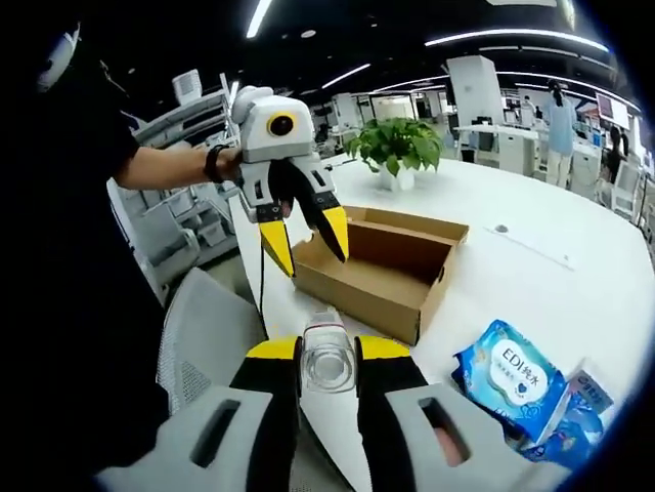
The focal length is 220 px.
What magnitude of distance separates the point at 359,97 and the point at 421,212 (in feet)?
20.233

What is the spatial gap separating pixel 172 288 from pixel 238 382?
7.979 feet

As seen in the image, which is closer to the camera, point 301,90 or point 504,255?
point 504,255

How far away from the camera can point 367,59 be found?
364.0cm

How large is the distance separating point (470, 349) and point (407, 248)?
0.228 m

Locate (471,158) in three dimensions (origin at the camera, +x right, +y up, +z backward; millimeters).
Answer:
(2527, 1495, -3002)

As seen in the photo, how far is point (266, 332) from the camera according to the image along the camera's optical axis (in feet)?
1.242

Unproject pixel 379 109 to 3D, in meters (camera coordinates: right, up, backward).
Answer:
(1.469, 3.865, -5.274)

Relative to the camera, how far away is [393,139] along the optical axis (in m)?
0.652

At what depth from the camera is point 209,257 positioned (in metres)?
2.345

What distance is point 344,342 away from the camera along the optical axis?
10.3 cm

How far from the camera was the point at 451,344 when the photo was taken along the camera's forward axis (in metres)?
0.259

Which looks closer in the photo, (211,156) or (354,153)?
(211,156)

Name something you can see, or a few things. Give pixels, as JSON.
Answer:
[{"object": "clear plastic bottle", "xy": [328, 354]}]

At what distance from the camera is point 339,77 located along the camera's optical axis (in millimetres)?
4450

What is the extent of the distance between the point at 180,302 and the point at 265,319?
18.0 centimetres

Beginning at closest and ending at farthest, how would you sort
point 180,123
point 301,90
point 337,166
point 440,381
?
point 440,381 < point 337,166 < point 180,123 < point 301,90

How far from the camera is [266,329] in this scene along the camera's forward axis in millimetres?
384
